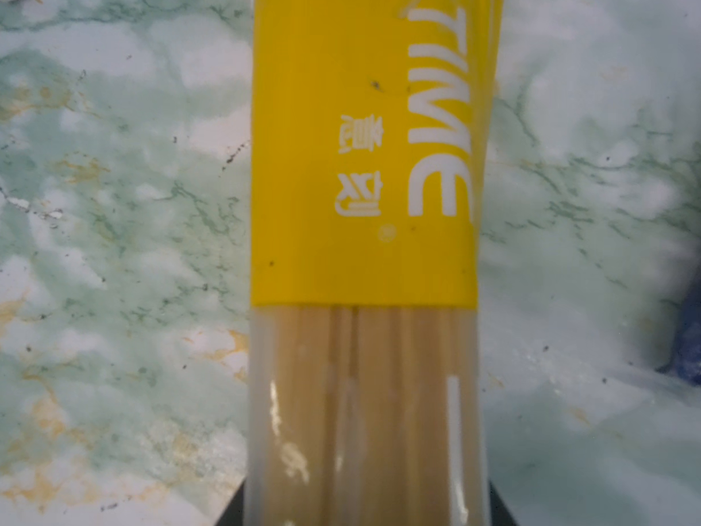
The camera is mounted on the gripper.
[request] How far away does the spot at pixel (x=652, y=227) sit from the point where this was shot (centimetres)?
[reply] about 12 centimetres
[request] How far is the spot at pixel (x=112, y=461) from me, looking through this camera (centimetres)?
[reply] about 13 centimetres
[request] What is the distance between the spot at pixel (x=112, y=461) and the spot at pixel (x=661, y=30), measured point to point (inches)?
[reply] about 9 inches
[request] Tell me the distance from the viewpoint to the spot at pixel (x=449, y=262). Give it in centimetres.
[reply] about 8 centimetres
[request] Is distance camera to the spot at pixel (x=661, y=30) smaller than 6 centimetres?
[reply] no
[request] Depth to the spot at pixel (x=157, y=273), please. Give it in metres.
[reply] about 0.14 metres
